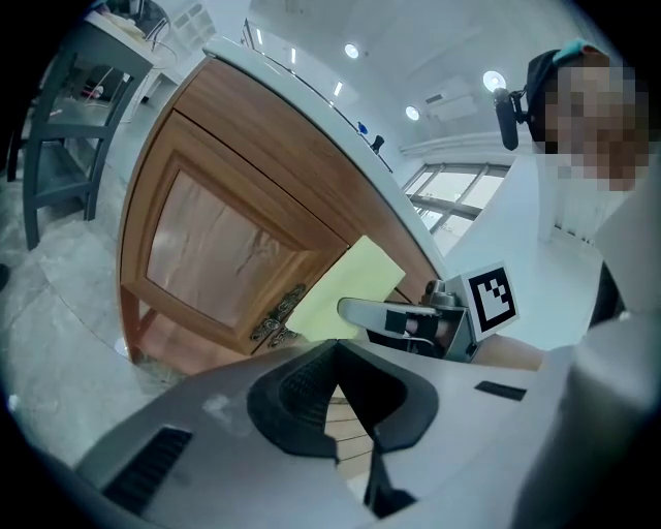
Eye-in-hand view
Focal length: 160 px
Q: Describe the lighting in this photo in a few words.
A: Bright indoor light with dark corners.
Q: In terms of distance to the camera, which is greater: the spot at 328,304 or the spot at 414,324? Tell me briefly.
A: The spot at 328,304 is the more distant one.
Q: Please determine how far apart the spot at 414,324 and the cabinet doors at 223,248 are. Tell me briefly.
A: Approximately 23 cm.
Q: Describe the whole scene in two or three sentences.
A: A fisheye view shows a tilted indoor room with a wooden cabinet topped by a light counter, and a gripper device in the foreground. A pale yellow, flat item is in front of the cabinet beside a device bearing a black-and-white square marker. A person with a blurred face is at the right, a grey stool-like piece of furniture is at the left, and windows and ceiling lights are in the background.
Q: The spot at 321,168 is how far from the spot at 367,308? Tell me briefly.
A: It's about 16 cm.
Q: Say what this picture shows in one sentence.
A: A wide-angle view shows a gripper in front of a wooden cabinet, with a pale yellow sheet or cloth held against it and a person at the right.
